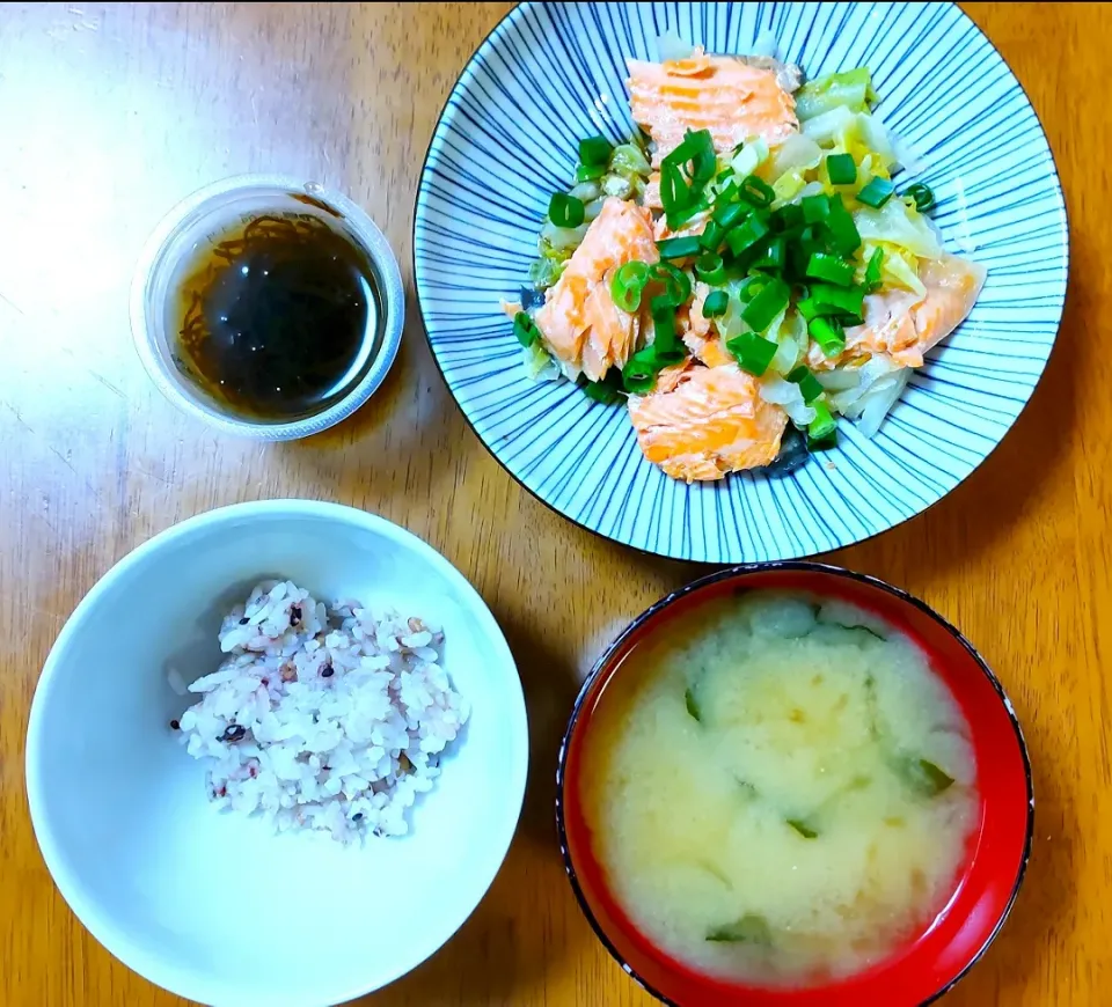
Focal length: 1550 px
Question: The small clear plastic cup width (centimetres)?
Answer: 6.8

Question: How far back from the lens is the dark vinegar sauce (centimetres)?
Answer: 40.0

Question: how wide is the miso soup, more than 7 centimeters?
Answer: Yes.

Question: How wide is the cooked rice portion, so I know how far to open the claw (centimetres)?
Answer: 6.7

